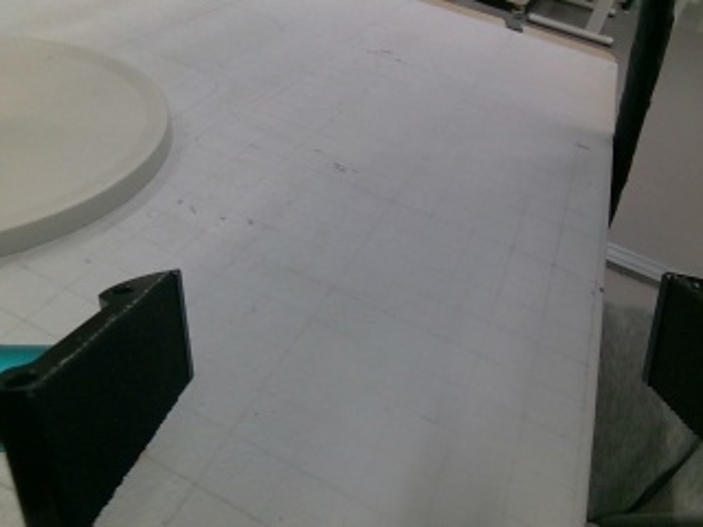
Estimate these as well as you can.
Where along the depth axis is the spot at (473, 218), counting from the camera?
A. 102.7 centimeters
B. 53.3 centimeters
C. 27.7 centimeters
C
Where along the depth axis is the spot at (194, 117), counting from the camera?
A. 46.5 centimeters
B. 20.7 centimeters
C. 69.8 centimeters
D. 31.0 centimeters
D
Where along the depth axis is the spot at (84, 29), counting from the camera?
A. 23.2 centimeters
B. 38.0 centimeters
B
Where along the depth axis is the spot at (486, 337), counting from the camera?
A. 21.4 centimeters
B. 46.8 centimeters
A
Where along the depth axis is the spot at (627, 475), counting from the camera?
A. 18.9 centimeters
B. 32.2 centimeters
B
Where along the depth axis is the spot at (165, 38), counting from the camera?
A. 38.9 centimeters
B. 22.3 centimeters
A
